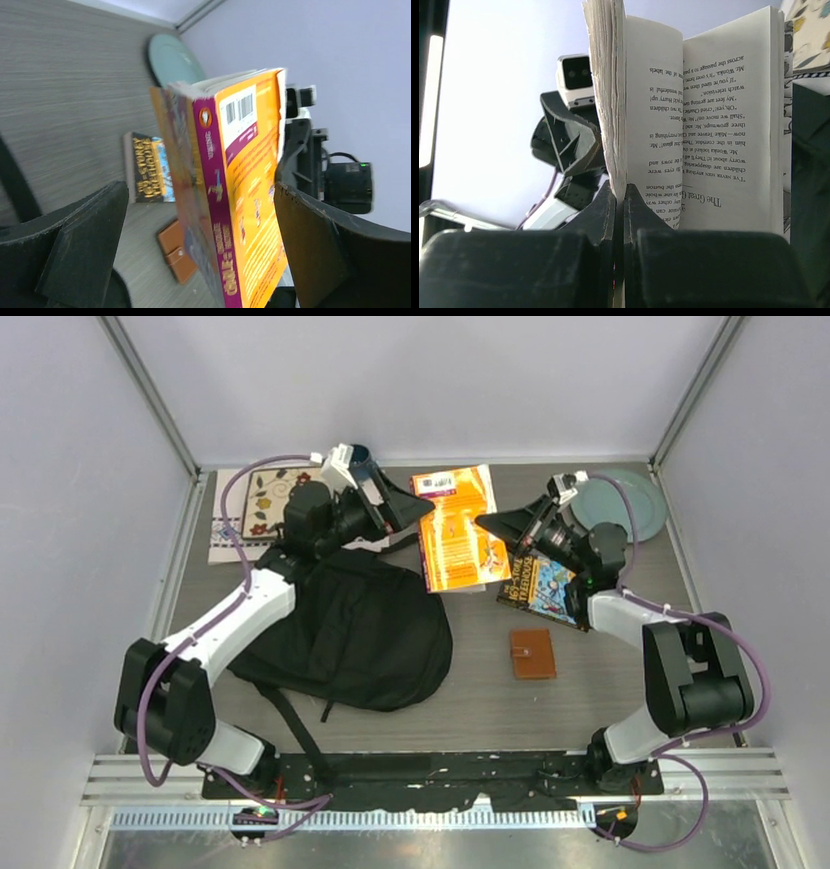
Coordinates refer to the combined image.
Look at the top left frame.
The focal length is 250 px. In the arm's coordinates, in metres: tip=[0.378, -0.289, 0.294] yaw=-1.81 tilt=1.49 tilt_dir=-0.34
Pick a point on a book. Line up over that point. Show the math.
Book: pixel (241, 193)
Spot straight below the gripper: (200, 186)
Offset right in the image ≈ 0.029 m
Offset up in the image ≈ 0.003 m
Image right, in the arm's axes = (cos(yaw), sin(yaw)) = (cos(-1.81), sin(-1.81)) = (-0.237, -0.972)
Image up, in the arm's axes = (-sin(yaw), cos(yaw)) = (0.972, -0.237)
Move = offset right × image right + offset up × image up = 0.029 × (-0.237, -0.972) + 0.003 × (0.972, -0.237) = (-0.004, -0.029) m
Goal = tip + move = (0.378, -0.289) + (-0.004, -0.029) = (0.374, -0.318) m
Distance to move = √((-0.004)² + (-0.029)²) = 0.029 m
Lined up before moving (within 0.02 m)? 0.029 ≥ 0.02, so no
